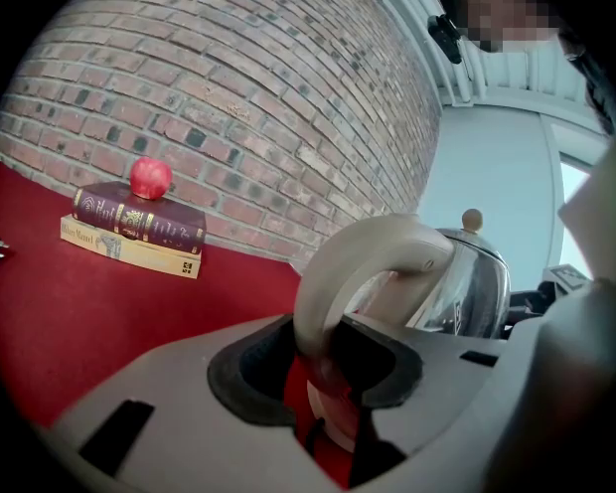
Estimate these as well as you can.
Who's farther from the camera here, the surface at (256, 199) or the surface at (328, 287)? Format: JSON -> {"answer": "surface at (256, 199)"}
What distance separates the surface at (268, 125) from the camera in inches? Round it. Format: JSON -> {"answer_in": 13}
Check the photo: how much farther is the surface at (441, 204) than the surface at (231, 252) in inches? Round it. Format: JSON -> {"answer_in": 20}
the depth at the surface at (201, 137) in inches? Round it. Format: JSON -> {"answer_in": 10}
For the log: distance between the surface at (328, 287) and the surface at (201, 137) in inches? Round it. Format: JSON -> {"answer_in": 16}
Report the point-to-point distance between the surface at (231, 252) and the surface at (256, 199). (Unit: inches) Round it. Format: JSON -> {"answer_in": 6}
need distance the surface at (441, 204) to the surface at (310, 298)
(Unit: inches) Round it. Format: JSON -> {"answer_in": 53}
Report the depth value at the surface at (310, 298). (Unit: inches) Round it. Format: JSON -> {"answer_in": 3}
